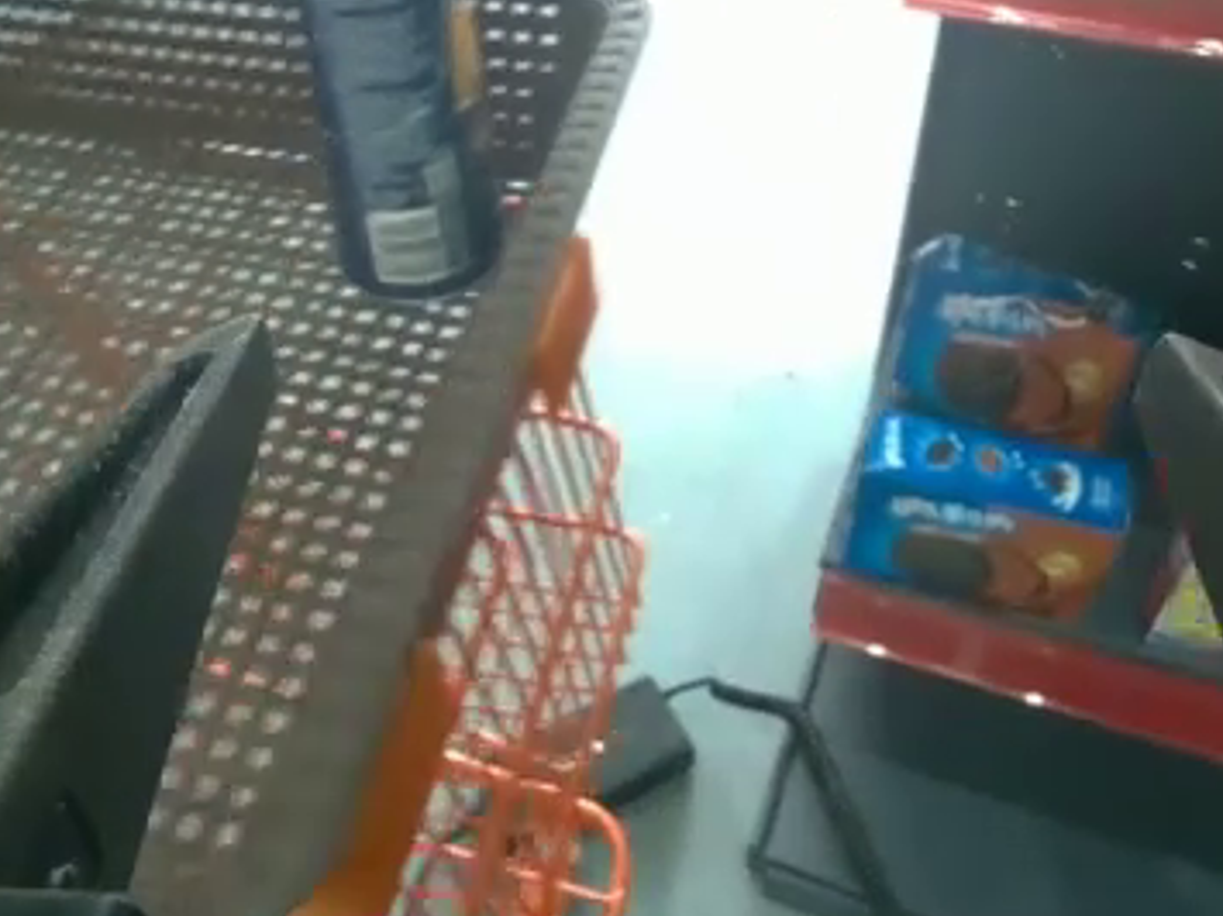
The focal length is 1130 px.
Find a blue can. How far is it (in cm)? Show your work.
Position in the image: (404, 18)
Opposite edges: (310, 52), (473, 26)
Apparent span = √((473 − 310)² + (52 − 26)²) = 165 px
Physical span ≈ 5.3 cm
Depth = focal length × physical span / apparent span = 1130 × 5.3 / 165 = 36.3 cm
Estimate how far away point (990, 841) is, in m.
1.115
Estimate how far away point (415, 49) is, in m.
0.348
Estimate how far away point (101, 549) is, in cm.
9.3
